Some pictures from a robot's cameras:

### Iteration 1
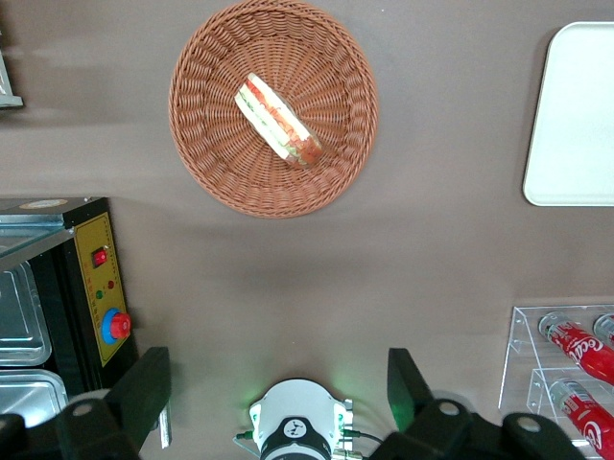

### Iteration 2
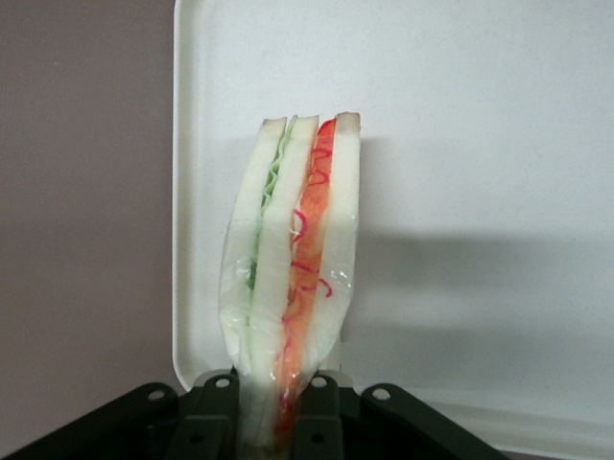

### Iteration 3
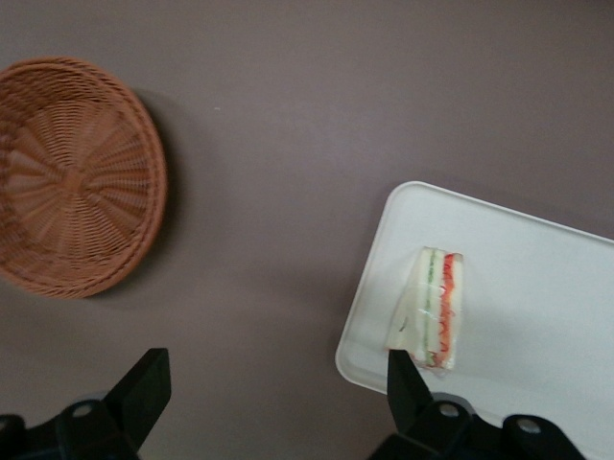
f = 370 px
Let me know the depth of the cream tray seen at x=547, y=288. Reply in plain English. I'd say 43.7 centimetres.
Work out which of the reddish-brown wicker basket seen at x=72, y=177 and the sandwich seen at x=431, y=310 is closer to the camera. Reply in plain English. Should be the sandwich.
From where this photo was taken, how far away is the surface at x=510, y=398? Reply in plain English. I'd estimate 45.2 centimetres.
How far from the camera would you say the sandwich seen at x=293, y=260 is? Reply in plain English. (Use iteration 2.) The sandwich seen at x=293, y=260 sits about 13.0 centimetres away.
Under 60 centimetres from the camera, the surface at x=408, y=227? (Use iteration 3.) yes
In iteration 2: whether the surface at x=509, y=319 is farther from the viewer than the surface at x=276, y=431 yes
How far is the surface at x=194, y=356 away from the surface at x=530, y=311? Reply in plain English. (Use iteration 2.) 20.7 centimetres
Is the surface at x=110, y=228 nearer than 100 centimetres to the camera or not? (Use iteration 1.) yes
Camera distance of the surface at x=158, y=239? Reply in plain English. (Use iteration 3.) The surface at x=158, y=239 sits about 49.4 centimetres away.
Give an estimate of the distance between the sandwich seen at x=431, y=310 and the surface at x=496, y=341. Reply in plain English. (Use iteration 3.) Just about 12.6 centimetres.
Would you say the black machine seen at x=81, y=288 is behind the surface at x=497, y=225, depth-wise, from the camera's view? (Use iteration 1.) no
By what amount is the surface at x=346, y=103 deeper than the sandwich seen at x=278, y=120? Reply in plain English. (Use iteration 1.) Just about 7.5 centimetres.
